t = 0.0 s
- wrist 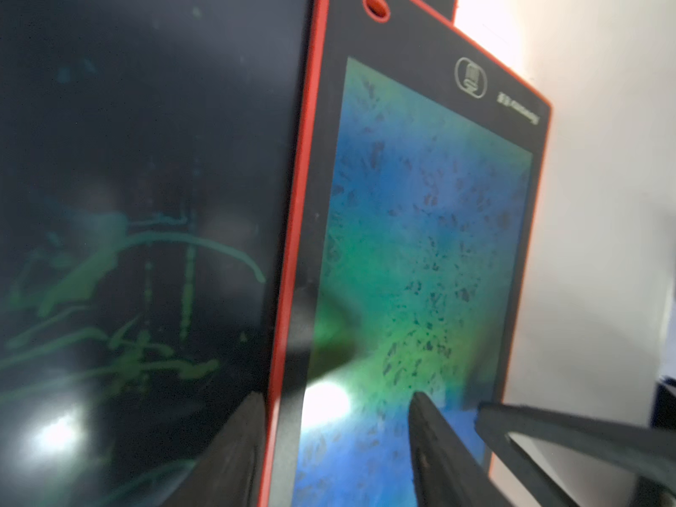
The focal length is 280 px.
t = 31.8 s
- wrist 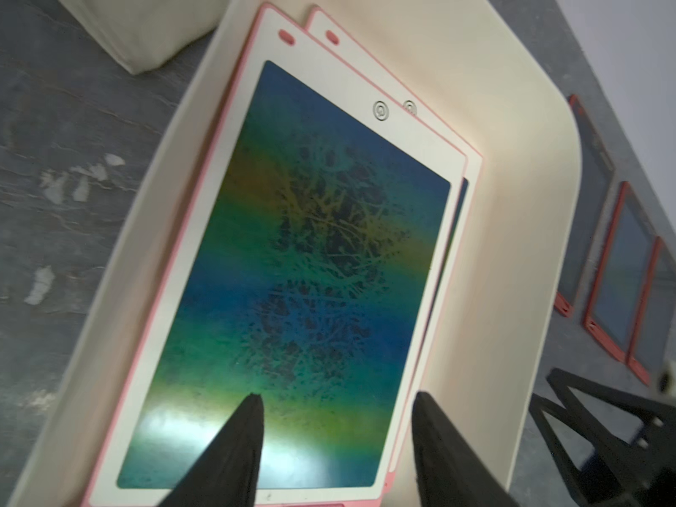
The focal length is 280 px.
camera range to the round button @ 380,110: 0.21 metres
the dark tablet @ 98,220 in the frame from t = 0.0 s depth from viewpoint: 0.07 metres
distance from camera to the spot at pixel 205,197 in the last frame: 0.16 metres
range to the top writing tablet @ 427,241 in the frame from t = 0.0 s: 0.11 metres
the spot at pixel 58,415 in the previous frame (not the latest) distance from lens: 0.07 metres
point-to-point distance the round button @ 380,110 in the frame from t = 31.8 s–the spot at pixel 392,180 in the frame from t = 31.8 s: 0.05 metres
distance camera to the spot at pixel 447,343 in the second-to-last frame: 0.13 metres
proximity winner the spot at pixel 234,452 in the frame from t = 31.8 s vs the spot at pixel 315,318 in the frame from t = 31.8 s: the spot at pixel 234,452 in the frame from t = 31.8 s
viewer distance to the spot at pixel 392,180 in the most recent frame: 0.21 metres
